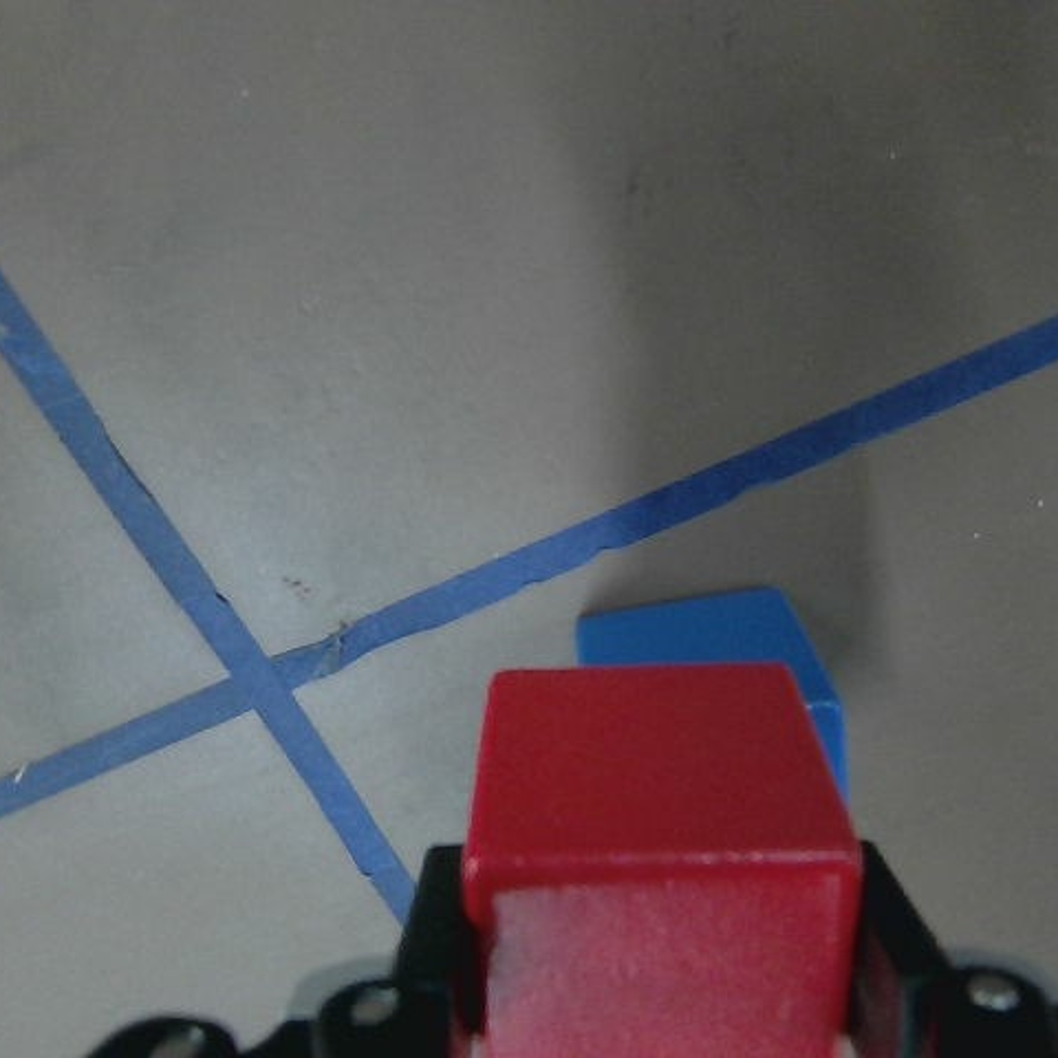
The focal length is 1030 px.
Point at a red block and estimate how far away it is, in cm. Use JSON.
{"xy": [664, 860], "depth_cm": 12.5}
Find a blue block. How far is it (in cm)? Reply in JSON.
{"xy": [737, 627], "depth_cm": 22.5}
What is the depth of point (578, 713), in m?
0.151
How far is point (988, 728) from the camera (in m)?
0.257
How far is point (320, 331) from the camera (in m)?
0.208
